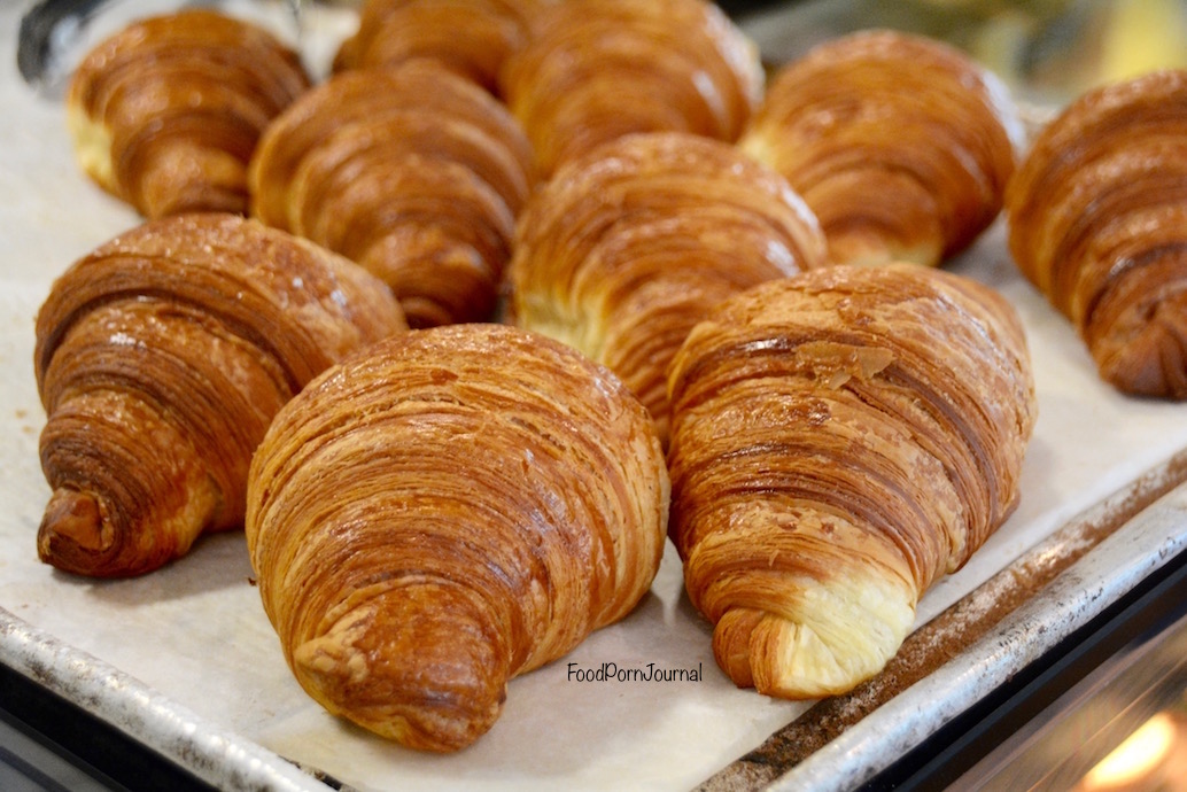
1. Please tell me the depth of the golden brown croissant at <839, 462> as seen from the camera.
Approximately 19.4 inches
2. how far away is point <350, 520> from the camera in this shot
Approximately 18.7 inches
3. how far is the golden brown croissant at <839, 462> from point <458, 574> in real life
Approximately 3.9 inches
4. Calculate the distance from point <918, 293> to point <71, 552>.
Approximately 9.3 inches
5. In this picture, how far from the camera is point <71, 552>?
Approximately 21.0 inches
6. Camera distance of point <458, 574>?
Approximately 18.4 inches
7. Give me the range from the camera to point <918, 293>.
Approximately 20.5 inches
